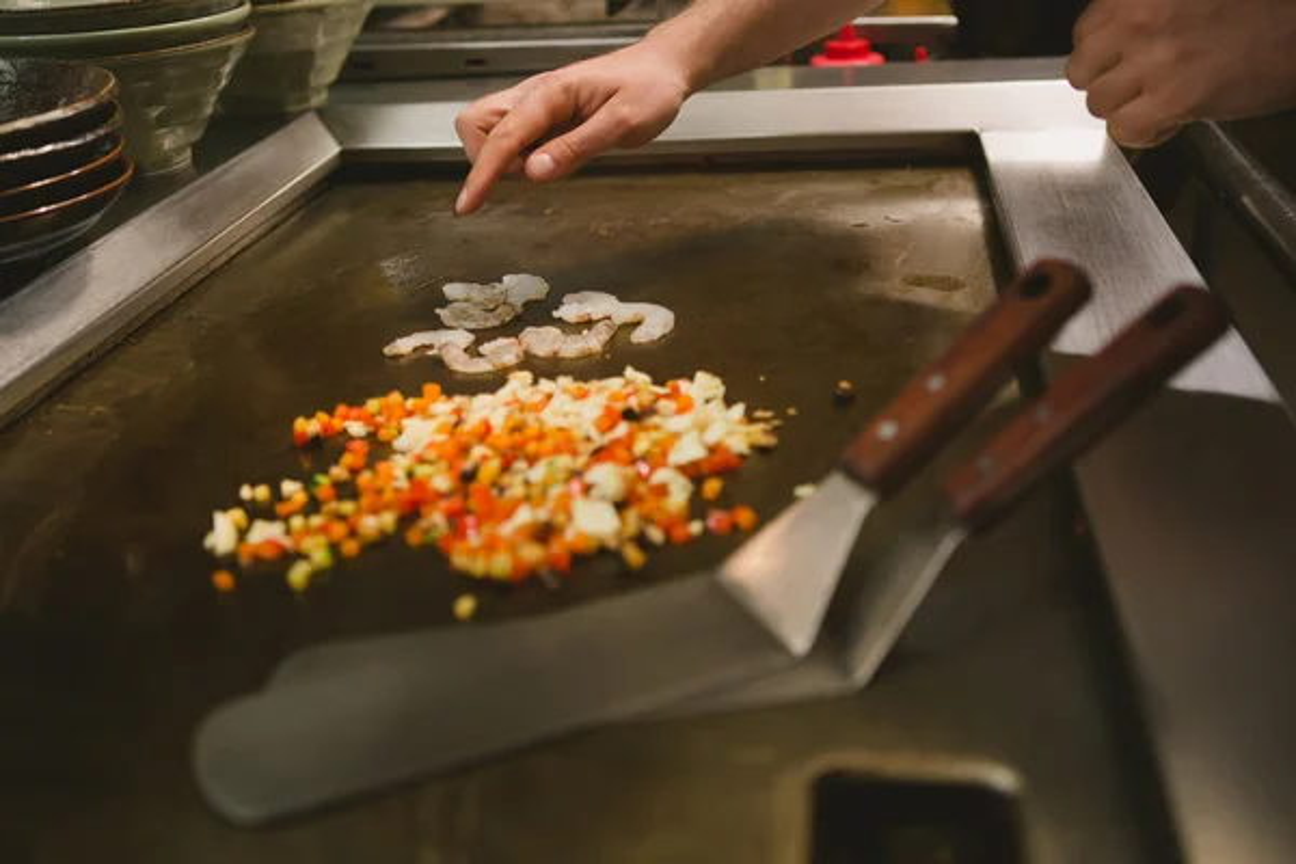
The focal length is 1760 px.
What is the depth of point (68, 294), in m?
0.870
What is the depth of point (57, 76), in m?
0.881
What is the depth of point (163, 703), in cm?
64.6
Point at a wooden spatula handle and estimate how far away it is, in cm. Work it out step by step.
Position in the image: (1087, 402)
Edges: (955, 510), (1215, 299)
Size in the image = sqrt((1215 - 955)^2 + (510 - 299)^2) = 335 px
Real size ≈ 12.0 cm
Distance = focal length * real size / size in the image = 1760 * 12.0 / 335 = 63.0 cm
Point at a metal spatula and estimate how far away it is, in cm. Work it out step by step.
Position in the image: (921, 536)
Edges: (279, 685), (1219, 329)
Size in the image = sqrt((1219 - 279)^2 + (685 - 329)^2) = 1005 px
Real size ≈ 36.2 cm
Distance = focal length * real size / size in the image = 1760 * 36.2 / 1005 = 63.4 cm
